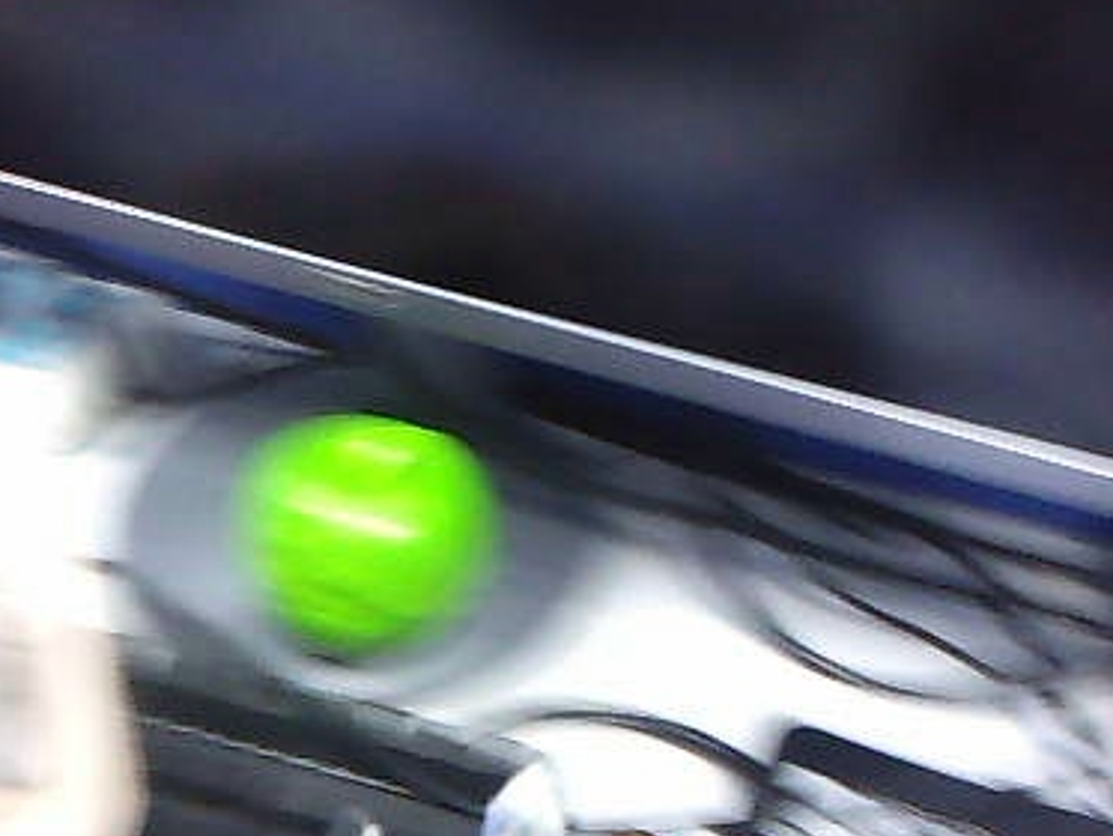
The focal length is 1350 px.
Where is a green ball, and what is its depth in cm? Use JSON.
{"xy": [368, 529], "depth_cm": 44.5}
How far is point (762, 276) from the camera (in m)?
0.418
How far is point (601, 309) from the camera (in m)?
0.439
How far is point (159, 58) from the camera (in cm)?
44.4
